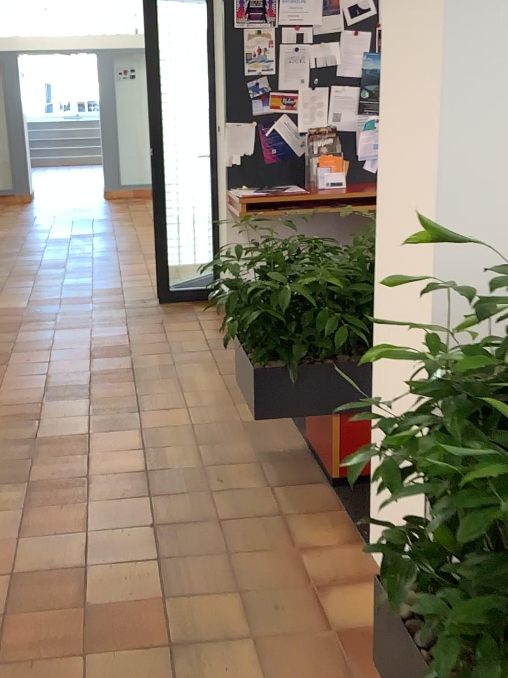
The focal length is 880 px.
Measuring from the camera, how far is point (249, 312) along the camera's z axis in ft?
11.4

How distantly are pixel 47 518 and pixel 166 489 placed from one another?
1.66 feet

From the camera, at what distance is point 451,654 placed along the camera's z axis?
5.14 ft

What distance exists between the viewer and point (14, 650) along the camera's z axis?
258 centimetres

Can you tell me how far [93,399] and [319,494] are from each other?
159 cm

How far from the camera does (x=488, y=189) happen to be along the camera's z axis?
233 centimetres

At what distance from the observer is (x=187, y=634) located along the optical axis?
267cm

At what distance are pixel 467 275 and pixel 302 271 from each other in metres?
1.30

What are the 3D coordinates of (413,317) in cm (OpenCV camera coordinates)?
(34, -5, 188)

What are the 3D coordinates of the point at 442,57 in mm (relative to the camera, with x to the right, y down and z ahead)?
(479, -715, 2254)

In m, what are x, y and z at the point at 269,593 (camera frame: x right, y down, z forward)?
(0.05, 0.82, 2.89)

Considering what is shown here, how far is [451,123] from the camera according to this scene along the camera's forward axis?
227 cm

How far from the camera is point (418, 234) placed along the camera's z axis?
65.7 inches

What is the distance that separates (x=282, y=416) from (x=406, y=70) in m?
1.55

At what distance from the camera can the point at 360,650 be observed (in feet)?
8.61

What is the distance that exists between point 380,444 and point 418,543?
217 mm

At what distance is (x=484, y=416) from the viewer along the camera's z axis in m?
1.63
